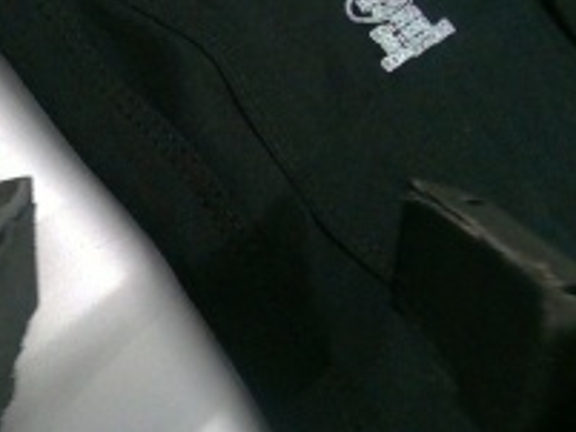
Range to the surface at (x=73, y=210), in m? Leave out the unit. 0.11
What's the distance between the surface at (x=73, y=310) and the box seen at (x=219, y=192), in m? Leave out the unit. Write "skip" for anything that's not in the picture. skip
